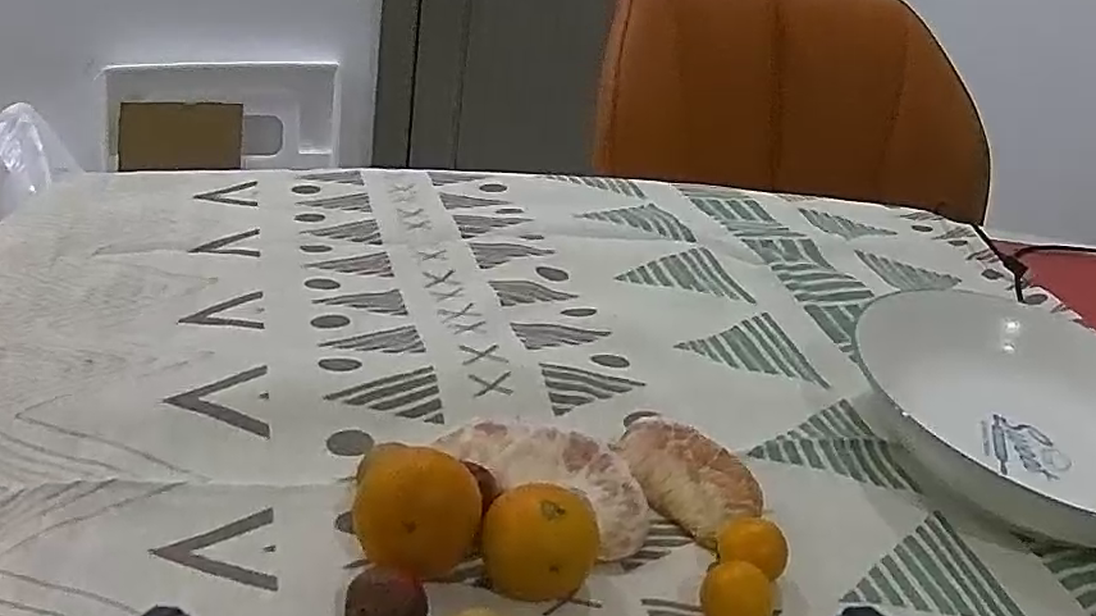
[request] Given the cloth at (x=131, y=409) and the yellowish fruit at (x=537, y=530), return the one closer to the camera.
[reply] The yellowish fruit is closer to the camera.
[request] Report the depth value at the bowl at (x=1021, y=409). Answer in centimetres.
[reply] Somewhere near 45.4 centimetres.
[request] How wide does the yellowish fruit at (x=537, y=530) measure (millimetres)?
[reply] roughly 38 millimetres
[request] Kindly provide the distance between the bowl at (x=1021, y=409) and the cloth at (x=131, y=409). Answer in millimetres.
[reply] 433 millimetres
